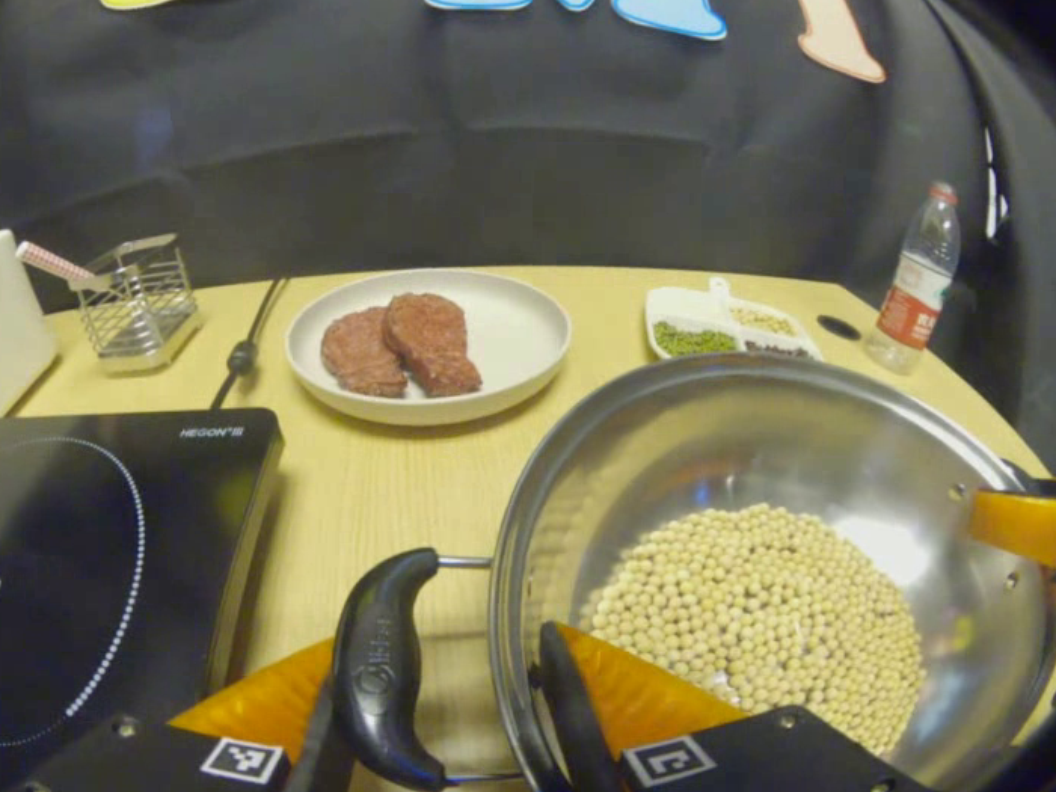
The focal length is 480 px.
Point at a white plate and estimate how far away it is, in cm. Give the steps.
Location: (516, 320)
Opposite edges: (287, 347), (566, 347)
Span in pixels = 566 - 287 = 279 px
Actual span ≈ 20.8 cm
Distance = focal length * actual span / span in pixels = 480 * 20.8 / 279 = 35.8 cm
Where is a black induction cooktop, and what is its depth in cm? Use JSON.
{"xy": [61, 561], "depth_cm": 14.3}
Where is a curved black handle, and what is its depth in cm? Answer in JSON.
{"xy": [376, 641], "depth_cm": 10.3}
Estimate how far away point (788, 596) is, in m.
0.17
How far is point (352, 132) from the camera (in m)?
0.42
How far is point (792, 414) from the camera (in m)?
0.21
